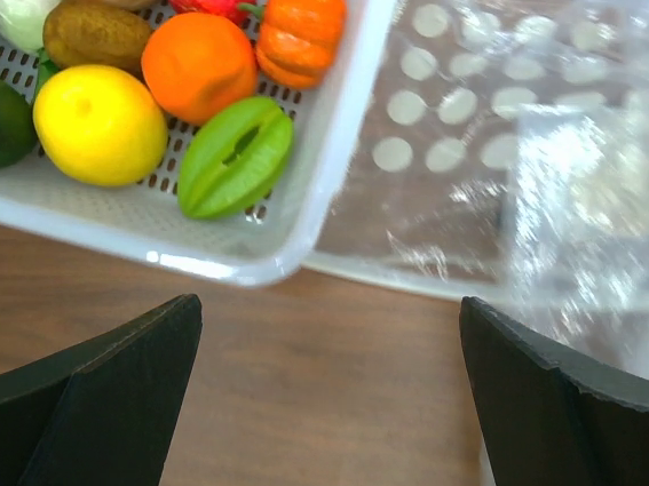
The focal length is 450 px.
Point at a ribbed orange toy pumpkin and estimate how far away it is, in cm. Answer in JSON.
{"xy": [305, 14], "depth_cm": 28.1}
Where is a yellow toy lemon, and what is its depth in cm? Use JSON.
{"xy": [99, 121], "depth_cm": 27.5}
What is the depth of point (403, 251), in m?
0.304
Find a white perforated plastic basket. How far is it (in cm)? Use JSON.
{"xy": [211, 251], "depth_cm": 24.5}
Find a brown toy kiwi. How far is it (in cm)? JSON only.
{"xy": [86, 30], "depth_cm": 28.6}
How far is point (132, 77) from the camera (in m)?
0.299
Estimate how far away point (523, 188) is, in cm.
26.0
